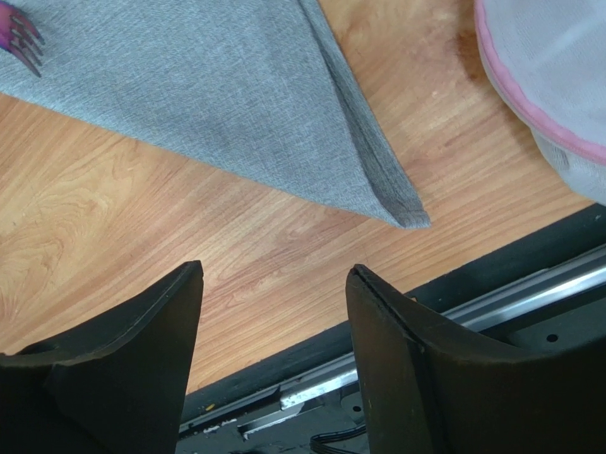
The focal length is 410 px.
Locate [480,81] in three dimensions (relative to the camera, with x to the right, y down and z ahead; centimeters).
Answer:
(9.0, -7.4, 21.2)

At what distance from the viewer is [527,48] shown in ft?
0.542

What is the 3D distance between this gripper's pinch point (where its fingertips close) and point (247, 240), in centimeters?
12.6

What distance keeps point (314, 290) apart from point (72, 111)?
19.4cm

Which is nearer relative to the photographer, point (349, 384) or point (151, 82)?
point (151, 82)

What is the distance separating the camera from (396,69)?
8.47 inches

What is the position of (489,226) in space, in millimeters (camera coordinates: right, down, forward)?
(108, -1, 245)

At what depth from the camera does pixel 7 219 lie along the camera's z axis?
0.959 ft

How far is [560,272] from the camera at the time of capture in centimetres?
25.9

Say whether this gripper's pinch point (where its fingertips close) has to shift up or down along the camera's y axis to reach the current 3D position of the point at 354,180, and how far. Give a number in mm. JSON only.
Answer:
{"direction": "up", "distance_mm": 43}

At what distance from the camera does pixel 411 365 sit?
0.078m

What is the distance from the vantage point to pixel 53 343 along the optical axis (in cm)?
7.4

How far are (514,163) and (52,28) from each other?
0.899 ft

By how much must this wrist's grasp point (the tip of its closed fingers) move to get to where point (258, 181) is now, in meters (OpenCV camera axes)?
(-0.017, -0.045, 0.104)

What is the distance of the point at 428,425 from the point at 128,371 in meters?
0.056

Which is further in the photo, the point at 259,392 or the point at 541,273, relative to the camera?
the point at 259,392

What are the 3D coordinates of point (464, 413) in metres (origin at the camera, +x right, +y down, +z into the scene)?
(0.023, 0.026, 0.059)

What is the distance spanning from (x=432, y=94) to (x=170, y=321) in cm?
18.0

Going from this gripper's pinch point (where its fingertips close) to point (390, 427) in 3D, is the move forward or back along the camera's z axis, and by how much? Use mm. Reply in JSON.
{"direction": "back", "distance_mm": 55}

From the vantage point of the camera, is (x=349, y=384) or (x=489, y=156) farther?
(x=349, y=384)

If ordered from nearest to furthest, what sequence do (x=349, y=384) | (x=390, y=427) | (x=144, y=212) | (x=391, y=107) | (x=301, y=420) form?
(x=390, y=427) → (x=391, y=107) → (x=144, y=212) → (x=349, y=384) → (x=301, y=420)

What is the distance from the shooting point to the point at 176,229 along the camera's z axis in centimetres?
27.6

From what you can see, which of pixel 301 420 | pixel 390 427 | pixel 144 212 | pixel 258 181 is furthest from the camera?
pixel 301 420

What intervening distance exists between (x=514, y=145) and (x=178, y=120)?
186 millimetres

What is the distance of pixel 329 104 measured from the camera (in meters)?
0.222

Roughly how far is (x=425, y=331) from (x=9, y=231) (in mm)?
330

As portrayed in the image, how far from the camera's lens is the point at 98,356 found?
0.066 metres
